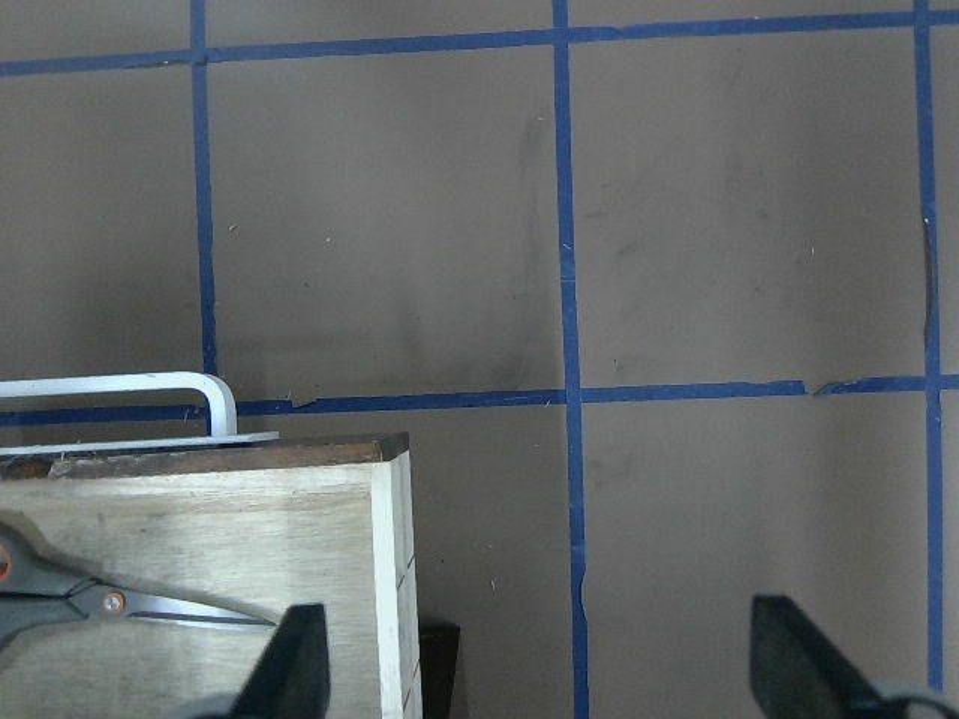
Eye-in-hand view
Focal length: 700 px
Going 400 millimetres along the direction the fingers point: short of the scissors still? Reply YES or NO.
NO
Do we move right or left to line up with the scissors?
left
